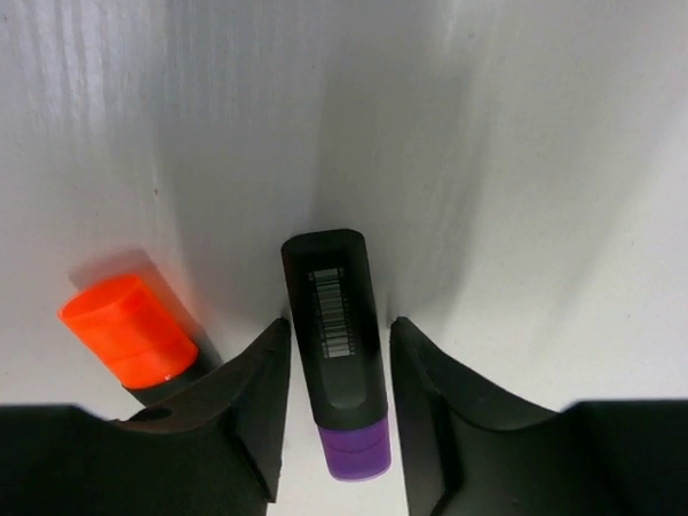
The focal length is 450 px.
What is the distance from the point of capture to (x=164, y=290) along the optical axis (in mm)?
137

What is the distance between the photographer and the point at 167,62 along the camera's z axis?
0.102 m

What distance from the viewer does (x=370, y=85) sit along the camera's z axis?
108 millimetres

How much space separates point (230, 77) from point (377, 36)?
35mm

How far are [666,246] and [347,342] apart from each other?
10.6 cm

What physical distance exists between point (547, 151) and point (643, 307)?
77 mm

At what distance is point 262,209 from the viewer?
0.409ft

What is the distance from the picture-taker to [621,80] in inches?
4.38

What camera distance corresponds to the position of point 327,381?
142 millimetres

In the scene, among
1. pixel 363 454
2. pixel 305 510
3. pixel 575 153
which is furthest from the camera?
pixel 305 510

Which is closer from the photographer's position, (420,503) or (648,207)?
(420,503)

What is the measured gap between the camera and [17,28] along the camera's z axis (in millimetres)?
97

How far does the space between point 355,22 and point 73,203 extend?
0.086 metres

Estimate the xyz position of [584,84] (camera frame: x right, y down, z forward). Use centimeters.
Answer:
(6.0, -4.4, 11.1)

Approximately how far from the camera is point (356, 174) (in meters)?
0.121

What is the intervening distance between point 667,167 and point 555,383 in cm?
9.1

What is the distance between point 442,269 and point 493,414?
0.074 m

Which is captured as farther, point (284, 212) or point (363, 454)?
point (363, 454)

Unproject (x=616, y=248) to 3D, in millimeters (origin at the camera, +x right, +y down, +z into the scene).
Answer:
(86, -3, 140)

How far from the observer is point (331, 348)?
5.37 inches

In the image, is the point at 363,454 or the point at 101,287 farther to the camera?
the point at 363,454

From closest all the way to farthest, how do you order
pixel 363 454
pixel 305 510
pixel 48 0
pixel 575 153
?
pixel 48 0
pixel 575 153
pixel 363 454
pixel 305 510

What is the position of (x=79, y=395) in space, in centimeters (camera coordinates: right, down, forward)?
(-9.5, 4.9, 16.0)
